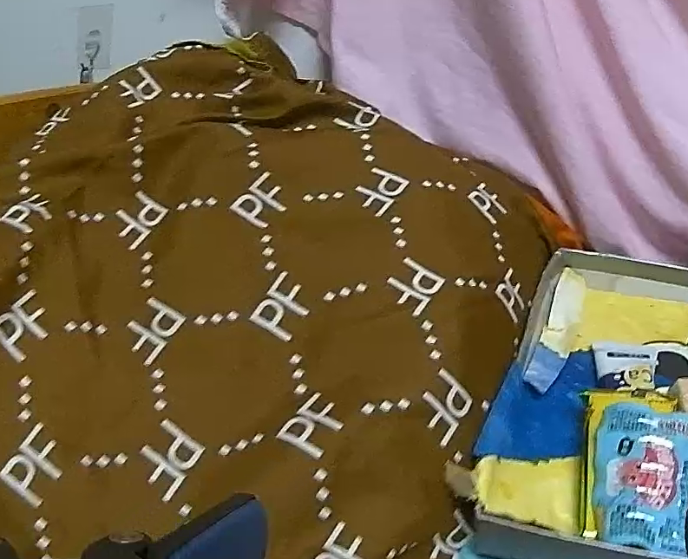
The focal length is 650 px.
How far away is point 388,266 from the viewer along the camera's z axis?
1.193 feet

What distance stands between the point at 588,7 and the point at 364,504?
16.41 inches

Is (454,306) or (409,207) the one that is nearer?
(454,306)

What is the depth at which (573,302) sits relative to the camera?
17.83 inches

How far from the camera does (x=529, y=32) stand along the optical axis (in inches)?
18.12

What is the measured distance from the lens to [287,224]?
0.381m

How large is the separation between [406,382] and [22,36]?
0.826 meters

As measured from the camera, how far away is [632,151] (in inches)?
18.62

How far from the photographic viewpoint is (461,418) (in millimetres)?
327

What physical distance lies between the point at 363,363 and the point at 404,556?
100 millimetres

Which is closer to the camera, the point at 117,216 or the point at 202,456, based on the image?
the point at 202,456

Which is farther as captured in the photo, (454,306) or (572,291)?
(572,291)

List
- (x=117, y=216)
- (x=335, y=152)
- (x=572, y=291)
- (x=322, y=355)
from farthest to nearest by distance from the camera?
(x=572, y=291), (x=335, y=152), (x=117, y=216), (x=322, y=355)

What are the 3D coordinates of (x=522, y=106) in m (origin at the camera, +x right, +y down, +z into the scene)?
(0.136, -0.139, 0.488)

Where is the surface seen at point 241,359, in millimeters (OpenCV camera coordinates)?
(-54, 41, 338)

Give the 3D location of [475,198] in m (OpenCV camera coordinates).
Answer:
(0.083, -0.053, 0.413)

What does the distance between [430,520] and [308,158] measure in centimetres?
22.9

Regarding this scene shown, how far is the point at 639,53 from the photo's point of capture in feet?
1.503

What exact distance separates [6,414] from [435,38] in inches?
16.75

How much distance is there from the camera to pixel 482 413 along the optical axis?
33.6 centimetres

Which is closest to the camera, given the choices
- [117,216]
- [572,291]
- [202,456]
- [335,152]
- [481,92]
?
[202,456]

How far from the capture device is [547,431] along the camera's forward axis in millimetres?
358

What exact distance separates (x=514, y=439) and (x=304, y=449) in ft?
0.388
